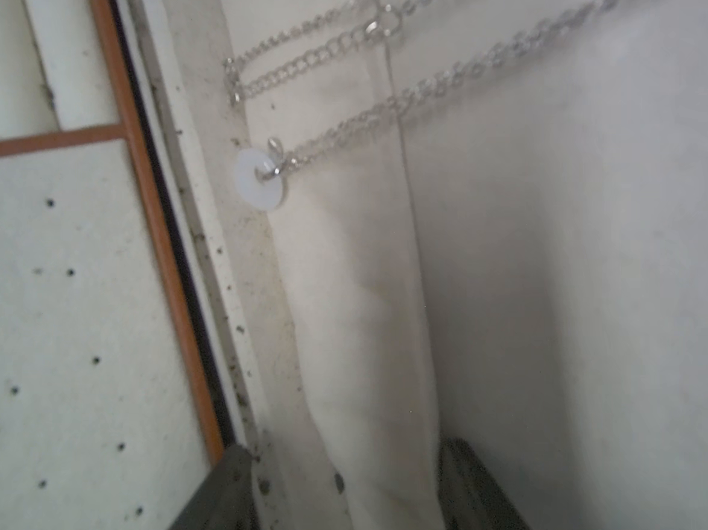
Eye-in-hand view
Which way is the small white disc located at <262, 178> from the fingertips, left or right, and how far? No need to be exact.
Just about 0.02 metres left.
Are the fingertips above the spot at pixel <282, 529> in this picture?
Yes.
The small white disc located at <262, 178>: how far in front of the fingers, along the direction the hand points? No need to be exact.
Roughly 0.04 metres ahead of the tips.
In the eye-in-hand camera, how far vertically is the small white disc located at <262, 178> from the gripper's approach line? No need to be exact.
0.05 metres up in the tool frame.
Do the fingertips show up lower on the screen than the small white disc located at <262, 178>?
Yes.
